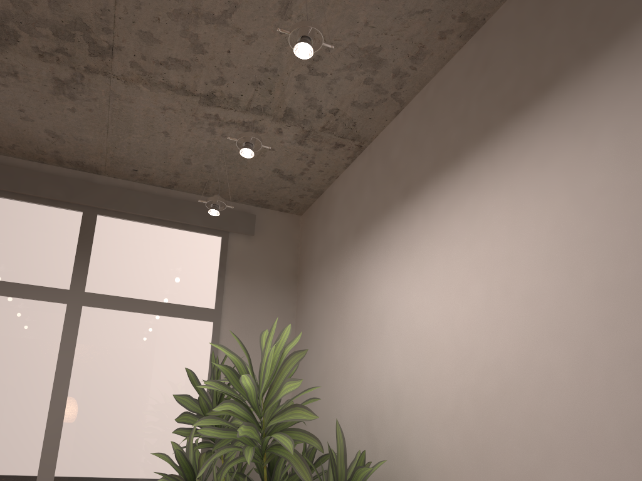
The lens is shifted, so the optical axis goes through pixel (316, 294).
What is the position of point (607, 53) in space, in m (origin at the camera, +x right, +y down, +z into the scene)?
(0.95, -0.79, 1.82)

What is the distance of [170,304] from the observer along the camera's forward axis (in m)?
4.08

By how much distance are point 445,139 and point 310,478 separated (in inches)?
67.2

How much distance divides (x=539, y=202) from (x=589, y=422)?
80cm

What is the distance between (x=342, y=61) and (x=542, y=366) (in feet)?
5.93

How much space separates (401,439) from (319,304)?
1502 millimetres

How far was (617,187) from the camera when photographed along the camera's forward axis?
1.70 m

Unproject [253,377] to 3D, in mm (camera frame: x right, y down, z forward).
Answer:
(-294, 386, 2567)

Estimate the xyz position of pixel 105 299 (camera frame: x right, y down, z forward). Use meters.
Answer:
(-1.50, 0.03, 3.92)

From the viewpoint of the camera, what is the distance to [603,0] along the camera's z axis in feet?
6.12

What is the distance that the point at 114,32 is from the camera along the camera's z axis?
267 centimetres

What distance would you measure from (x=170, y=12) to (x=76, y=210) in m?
1.93

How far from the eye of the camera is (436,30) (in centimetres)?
256

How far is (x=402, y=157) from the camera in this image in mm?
3090

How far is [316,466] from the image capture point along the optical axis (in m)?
3.37

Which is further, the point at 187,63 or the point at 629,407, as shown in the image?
the point at 187,63

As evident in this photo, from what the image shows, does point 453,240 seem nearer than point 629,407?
No

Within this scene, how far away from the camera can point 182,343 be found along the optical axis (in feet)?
13.3

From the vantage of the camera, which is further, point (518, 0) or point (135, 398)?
point (135, 398)

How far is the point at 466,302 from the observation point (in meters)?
2.34

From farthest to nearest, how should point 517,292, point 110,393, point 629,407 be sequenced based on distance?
1. point 110,393
2. point 517,292
3. point 629,407

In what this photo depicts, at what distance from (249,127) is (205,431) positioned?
1925mm

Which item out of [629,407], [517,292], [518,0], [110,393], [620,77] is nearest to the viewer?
[629,407]
